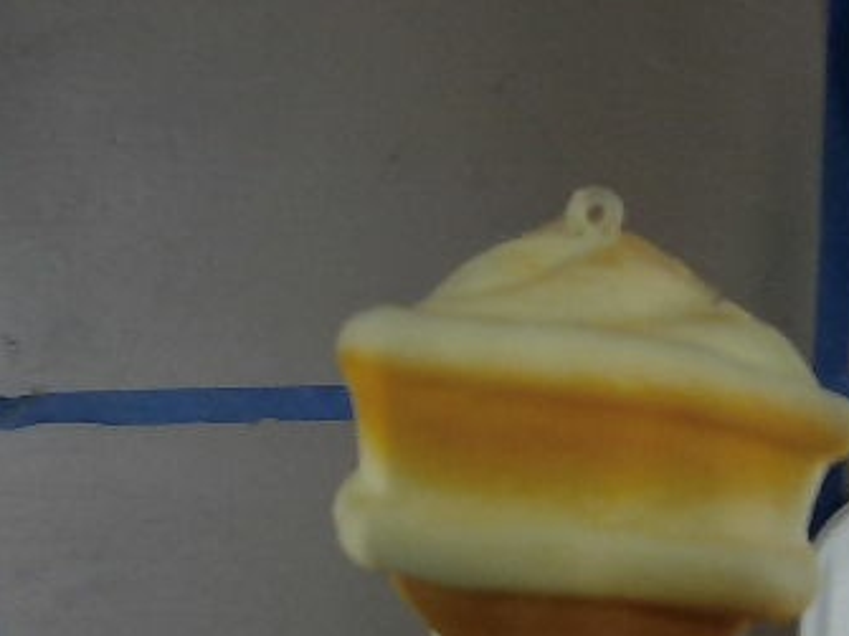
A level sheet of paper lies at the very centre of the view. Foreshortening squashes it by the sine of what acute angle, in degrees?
About 72°.
